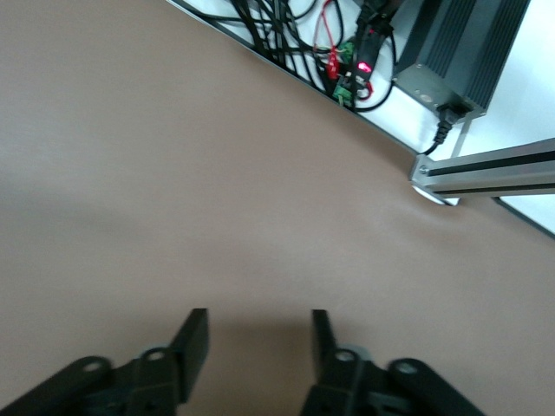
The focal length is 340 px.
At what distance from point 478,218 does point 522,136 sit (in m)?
0.155

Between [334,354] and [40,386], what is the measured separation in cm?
9.3

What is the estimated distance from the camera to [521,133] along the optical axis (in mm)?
510

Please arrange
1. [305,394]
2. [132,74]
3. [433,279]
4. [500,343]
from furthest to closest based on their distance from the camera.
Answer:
1. [500,343]
2. [433,279]
3. [305,394]
4. [132,74]

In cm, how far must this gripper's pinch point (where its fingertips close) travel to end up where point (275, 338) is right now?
24.0

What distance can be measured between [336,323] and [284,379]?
8.9cm

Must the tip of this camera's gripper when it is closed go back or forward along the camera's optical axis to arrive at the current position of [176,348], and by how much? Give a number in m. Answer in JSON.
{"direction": "back", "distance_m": 0.040}

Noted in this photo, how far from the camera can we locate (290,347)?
39.4cm

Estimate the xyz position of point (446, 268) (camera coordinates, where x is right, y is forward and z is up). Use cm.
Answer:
(23.0, 46.2, -7.8)

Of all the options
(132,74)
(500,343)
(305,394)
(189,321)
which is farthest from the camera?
(500,343)

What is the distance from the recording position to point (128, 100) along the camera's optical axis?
0.345m

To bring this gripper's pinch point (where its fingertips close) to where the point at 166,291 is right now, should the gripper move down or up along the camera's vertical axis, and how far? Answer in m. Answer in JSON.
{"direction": "down", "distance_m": 0.022}

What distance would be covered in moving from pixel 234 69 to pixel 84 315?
0.304m

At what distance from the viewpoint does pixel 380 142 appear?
0.434 meters

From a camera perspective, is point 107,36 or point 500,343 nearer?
point 107,36

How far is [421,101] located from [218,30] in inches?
10.88

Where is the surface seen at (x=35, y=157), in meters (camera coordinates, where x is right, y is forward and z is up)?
(-0.235, 0.320, 0.052)

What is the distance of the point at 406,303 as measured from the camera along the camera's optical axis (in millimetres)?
442

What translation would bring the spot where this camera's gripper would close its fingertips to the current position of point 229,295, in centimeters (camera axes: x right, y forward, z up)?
(-4.6, 21.0, -3.1)

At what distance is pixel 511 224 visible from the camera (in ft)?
1.642

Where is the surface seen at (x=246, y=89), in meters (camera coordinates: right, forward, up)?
(-0.038, 0.383, 0.139)

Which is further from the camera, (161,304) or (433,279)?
(433,279)

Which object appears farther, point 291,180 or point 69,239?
point 291,180

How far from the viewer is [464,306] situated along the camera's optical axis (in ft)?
1.547

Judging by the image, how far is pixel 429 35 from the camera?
0.396 meters

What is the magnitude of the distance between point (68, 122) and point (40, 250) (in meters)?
0.128

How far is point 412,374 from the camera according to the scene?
0.103m
